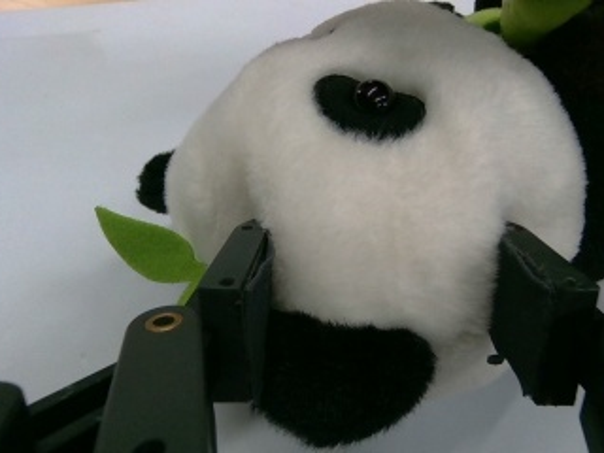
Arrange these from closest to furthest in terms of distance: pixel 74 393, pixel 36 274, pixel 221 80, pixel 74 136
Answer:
pixel 74 393 < pixel 36 274 < pixel 74 136 < pixel 221 80

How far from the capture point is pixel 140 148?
225 mm

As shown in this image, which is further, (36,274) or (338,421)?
(36,274)

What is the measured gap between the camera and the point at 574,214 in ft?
0.290

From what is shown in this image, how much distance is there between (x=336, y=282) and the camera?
0.329 ft

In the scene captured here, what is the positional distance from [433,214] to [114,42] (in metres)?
0.270

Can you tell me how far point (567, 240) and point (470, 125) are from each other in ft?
0.117

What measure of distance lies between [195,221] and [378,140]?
54mm

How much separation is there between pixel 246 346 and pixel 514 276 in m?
0.051

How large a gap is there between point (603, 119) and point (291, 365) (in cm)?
10.8

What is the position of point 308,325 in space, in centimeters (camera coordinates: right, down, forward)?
(0.2, 2.4, 10.2)

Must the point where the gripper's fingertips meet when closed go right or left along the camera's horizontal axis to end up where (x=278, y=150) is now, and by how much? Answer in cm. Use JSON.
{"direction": "left", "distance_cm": 2.6}

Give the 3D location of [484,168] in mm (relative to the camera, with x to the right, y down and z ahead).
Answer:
(44, -14, 96)

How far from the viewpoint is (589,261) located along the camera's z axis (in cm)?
11.1

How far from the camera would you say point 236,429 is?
0.476 ft

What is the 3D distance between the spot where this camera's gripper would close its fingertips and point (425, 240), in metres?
0.020

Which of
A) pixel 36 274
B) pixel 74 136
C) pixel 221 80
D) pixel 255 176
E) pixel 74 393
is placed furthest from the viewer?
pixel 221 80

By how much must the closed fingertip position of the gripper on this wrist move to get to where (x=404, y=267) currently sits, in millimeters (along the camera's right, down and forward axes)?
(4, 2, -15)

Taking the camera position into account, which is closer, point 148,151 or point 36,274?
point 36,274

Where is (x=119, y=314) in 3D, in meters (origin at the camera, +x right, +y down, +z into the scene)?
(-0.070, 0.034, 0.166)

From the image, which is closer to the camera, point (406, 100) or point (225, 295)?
point (225, 295)

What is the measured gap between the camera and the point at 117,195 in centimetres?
20.3

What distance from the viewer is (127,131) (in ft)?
0.758

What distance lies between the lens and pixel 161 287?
176 mm

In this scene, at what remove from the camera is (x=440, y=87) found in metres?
0.101

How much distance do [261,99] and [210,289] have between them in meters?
0.052

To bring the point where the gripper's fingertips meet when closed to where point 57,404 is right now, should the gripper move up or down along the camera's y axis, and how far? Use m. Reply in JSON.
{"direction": "down", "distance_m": 0.019}
